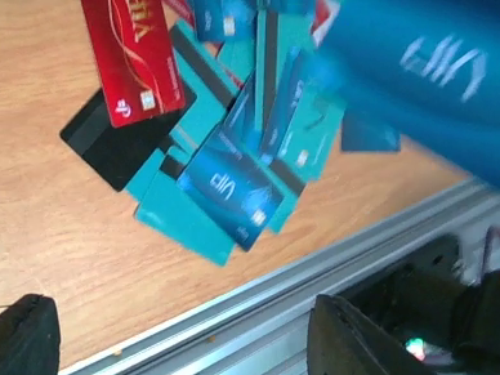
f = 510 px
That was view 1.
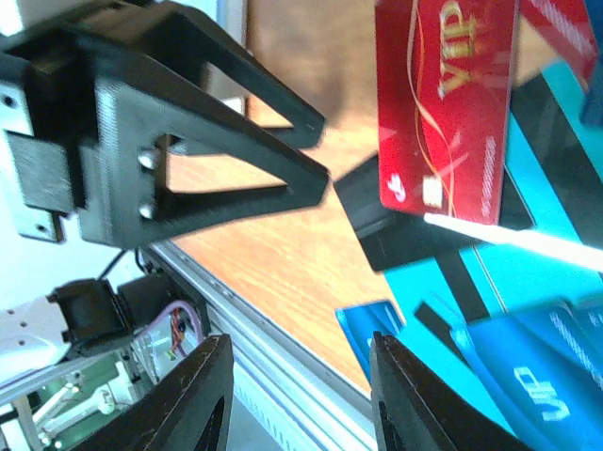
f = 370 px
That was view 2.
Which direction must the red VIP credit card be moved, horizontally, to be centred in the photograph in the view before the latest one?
right
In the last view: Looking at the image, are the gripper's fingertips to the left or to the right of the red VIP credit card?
left
